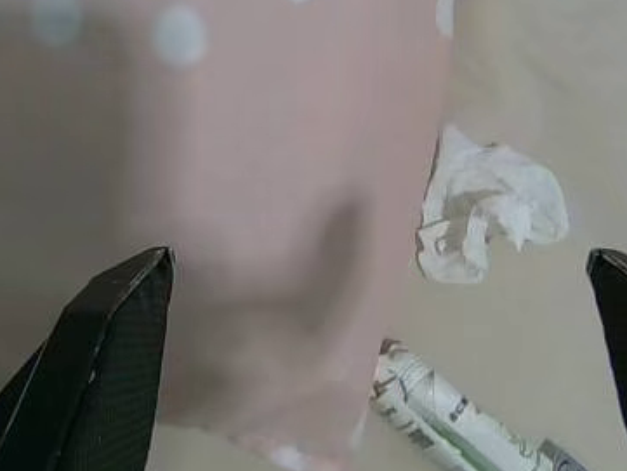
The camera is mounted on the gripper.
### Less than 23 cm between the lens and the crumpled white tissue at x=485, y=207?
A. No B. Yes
A

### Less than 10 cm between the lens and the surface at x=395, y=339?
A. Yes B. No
B

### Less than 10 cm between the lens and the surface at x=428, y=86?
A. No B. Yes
A

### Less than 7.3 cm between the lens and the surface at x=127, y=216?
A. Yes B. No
B

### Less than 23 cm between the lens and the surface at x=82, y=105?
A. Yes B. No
A

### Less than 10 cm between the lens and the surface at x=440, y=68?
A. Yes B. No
B

